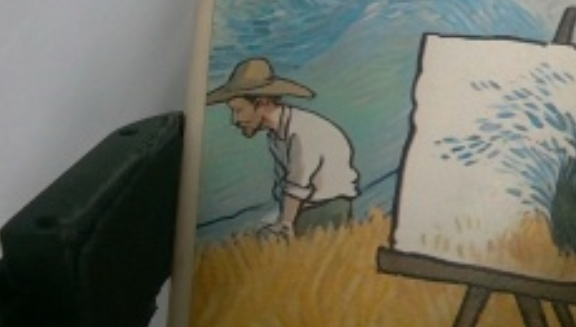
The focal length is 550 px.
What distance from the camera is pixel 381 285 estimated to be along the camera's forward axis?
0.08 metres

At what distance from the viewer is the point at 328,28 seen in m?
0.08

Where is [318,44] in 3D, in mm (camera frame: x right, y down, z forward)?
(5, -19, 84)

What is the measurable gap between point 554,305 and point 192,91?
0.06 meters

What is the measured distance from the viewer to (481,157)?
7.7 cm

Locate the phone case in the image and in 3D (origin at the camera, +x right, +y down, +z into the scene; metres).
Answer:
(418, 134), at (0.019, -0.004, 0.079)

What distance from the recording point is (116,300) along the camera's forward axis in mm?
74

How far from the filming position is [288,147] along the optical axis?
0.269 ft

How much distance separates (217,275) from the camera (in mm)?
81

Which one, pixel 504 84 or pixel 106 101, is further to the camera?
pixel 106 101

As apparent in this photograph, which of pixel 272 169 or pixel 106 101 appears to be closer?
pixel 272 169

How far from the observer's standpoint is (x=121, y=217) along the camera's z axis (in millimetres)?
73

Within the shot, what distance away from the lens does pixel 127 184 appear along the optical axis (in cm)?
7.4

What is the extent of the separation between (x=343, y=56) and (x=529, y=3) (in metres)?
0.03

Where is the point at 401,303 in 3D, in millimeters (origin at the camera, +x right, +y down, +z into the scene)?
(16, 19, 76)

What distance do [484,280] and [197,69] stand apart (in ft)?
0.17
